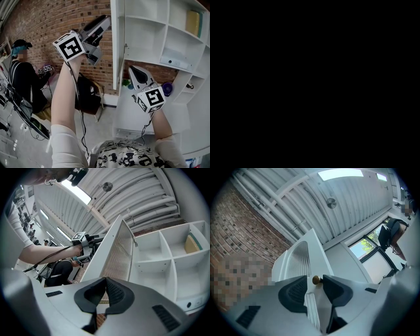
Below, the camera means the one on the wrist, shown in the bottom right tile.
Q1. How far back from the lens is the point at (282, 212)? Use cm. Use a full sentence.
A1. Measured from the camera, the point at (282, 212) is 78.2 cm away.

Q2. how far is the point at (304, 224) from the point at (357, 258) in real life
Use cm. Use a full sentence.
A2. The real-world distance between the point at (357, 258) and the point at (304, 224) is approximately 176.4 cm.

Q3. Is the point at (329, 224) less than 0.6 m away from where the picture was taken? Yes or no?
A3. No.

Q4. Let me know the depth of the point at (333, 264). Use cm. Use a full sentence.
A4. Relative to the camera, the point at (333, 264) sits at a depth of 139.5 cm.

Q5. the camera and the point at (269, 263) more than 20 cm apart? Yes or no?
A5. Yes.

